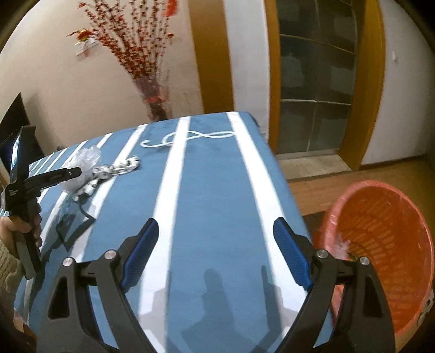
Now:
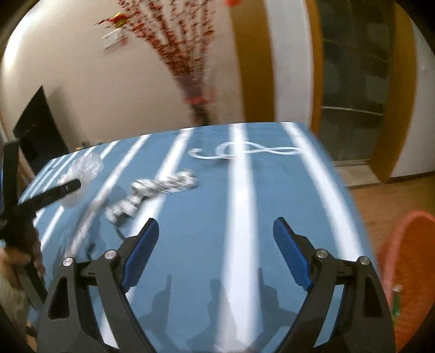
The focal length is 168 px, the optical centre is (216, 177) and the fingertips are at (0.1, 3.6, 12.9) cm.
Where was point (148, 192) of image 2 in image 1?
[103, 175]
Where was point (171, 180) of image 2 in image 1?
[122, 165]
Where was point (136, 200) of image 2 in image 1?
[94, 182]
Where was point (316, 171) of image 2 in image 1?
[246, 149]
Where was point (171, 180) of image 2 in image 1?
[122, 164]
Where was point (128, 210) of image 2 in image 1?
[88, 191]
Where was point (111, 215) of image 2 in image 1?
[76, 196]
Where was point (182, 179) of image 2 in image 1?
[129, 163]
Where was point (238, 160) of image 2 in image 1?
[175, 146]
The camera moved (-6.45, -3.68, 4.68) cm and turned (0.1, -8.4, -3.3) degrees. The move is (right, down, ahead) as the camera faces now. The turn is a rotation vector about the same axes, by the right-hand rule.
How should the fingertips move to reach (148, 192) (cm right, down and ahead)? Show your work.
In image 1: (103, 175)
Lens distortion: too large to triangulate
Depth by eye ≈ 24.2 cm
Right of the camera ≈ -10.5 cm
Down from the camera ≈ 2.3 cm
Offset = (right, down, depth) - fingertips = (-10.5, 2.3, 24.2) - (0.1, 3.6, 12.9) = (-10.6, -1.3, 11.3) cm
Would closing now pinch that exact spot? no
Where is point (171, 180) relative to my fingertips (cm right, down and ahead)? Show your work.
In image 1: (122, 165)
Lens distortion: too large to triangulate
Depth by eye ≈ 25.5 cm
Right of the camera ≈ -7.0 cm
Down from the camera ≈ 0.5 cm
Offset = (right, down, depth) - fingertips = (-7.0, 0.5, 25.5) - (0.1, 3.6, 12.9) = (-7.1, -3.1, 12.6) cm
Would closing now pinch that exact spot? no
